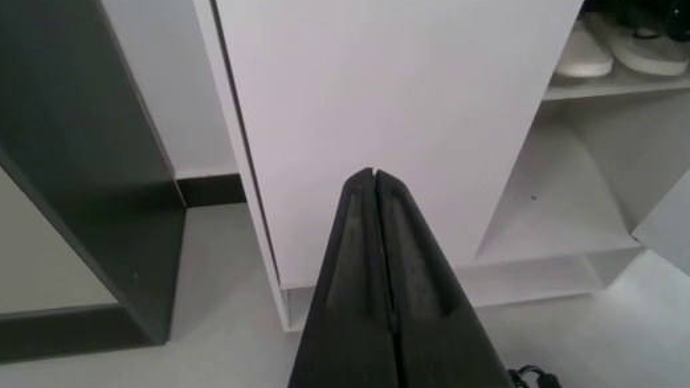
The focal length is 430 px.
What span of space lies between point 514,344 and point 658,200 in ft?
0.699

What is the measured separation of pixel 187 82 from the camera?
1.555 ft

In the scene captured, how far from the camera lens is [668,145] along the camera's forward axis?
402 mm

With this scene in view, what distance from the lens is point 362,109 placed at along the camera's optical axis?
0.269 metres

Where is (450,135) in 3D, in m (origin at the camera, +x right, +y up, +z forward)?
(0.072, 0.040, 0.297)

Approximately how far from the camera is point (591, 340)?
50.0 cm

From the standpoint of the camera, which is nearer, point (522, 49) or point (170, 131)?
point (522, 49)

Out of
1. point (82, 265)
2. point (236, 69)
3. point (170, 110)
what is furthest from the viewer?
point (170, 110)

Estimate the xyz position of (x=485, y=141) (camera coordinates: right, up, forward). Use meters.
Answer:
(0.098, 0.037, 0.307)

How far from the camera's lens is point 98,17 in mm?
391

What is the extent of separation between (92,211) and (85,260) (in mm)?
40

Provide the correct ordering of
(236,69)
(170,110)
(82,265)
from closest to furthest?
(236,69), (82,265), (170,110)

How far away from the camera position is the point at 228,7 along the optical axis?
0.211 metres

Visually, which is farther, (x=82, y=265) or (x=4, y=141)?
(x=82, y=265)

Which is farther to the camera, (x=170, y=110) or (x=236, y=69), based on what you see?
(x=170, y=110)

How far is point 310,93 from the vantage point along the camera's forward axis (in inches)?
10.04

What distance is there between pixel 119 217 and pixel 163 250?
111 mm

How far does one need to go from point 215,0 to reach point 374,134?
12.4cm

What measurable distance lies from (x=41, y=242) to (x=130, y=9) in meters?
0.232

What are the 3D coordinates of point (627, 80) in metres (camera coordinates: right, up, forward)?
(0.228, 0.092, 0.353)

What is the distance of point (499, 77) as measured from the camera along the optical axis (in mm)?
269

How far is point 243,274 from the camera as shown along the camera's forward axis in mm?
536

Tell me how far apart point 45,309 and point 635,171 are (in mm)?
587
